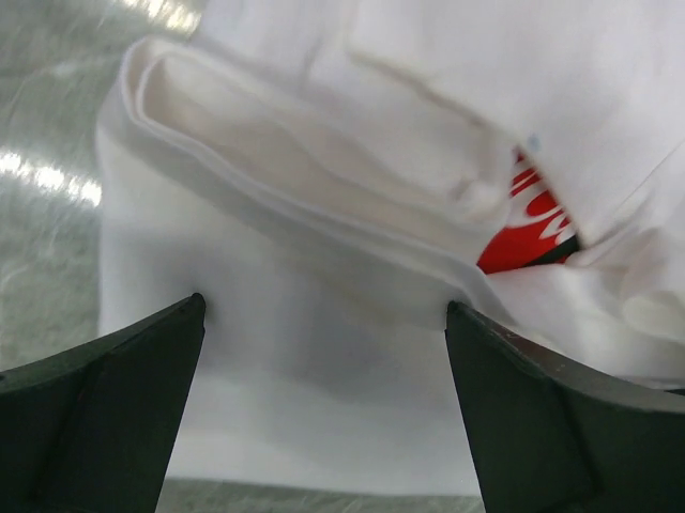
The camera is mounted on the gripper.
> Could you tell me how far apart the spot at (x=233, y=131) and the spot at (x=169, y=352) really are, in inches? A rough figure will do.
roughly 3in
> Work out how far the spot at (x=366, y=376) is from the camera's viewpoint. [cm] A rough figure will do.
It's roughly 17cm from the lens.
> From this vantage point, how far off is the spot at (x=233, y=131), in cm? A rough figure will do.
Roughly 14cm.
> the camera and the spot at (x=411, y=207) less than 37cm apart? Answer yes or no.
Yes.
